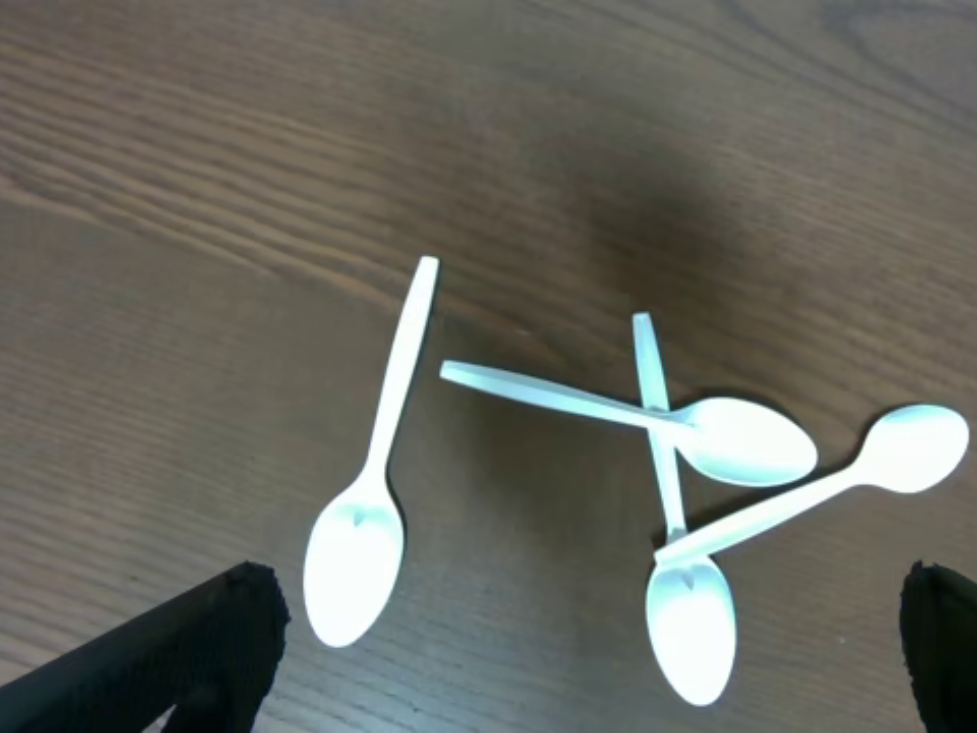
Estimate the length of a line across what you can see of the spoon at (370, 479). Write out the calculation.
True size ≈ 16.9 cm
Edge pixels: (333, 646), (419, 261)
Apparent size = √((419 − 333)² + (646 − 261)²) = 394 px
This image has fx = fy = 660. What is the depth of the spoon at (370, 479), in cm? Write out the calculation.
Depth = focal length × true size ÷ apparent size = 660 × 16.9 ÷ 394 = 28.3 cm
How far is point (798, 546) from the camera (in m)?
0.292
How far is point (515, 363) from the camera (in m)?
0.301
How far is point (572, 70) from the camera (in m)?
0.350
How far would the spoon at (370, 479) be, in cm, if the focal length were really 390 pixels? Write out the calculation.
Depth = focal length × true size ÷ apparent size = 390 × 16.9 ÷ 394 = 16.7 cm
